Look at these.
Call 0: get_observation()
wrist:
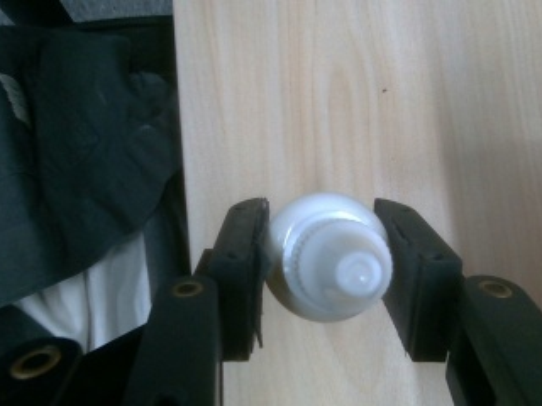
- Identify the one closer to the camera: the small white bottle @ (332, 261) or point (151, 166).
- The small white bottle @ (332, 261) is closer.
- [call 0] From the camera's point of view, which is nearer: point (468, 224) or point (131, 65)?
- That would be point (468, 224).
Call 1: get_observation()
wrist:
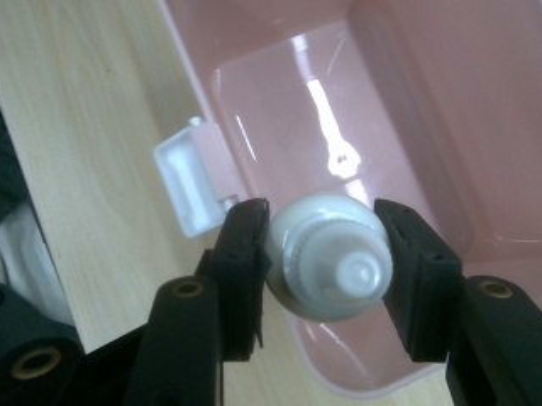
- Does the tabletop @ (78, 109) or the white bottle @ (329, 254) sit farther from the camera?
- The farther one is the tabletop.
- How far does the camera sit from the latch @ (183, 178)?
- Depth: 16.8 cm.
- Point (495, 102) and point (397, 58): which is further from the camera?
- Point (397, 58) sits farther back.
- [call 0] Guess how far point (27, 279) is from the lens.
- That's 19.1 cm.
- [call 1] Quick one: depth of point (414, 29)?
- The camera is 25.2 cm from point (414, 29).
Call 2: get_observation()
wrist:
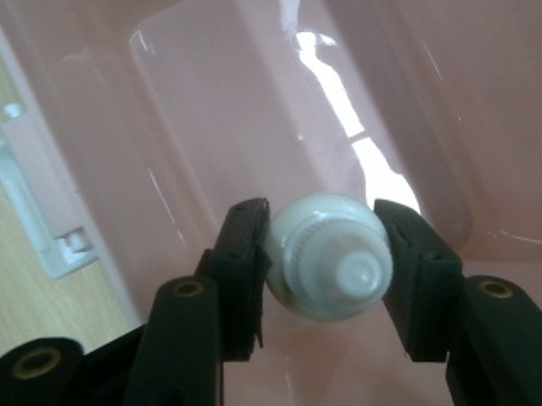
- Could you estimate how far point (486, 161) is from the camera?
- Approximately 19.3 cm.
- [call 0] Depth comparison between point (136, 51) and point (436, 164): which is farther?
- Point (136, 51) is the more distant one.
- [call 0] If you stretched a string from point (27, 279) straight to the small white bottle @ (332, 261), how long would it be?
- Approximately 18.2 cm.
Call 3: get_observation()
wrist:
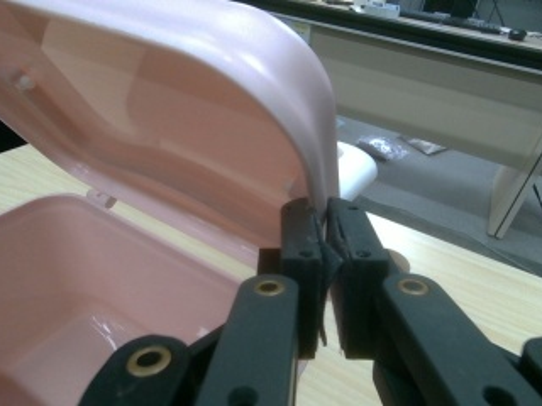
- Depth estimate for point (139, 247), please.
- Somewhere near 26.6 cm.
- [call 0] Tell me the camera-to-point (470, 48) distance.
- 14.6 cm or so.
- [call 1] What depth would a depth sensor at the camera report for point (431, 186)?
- It's about 27.4 cm away.
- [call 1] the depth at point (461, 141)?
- Maybe 25.1 cm.
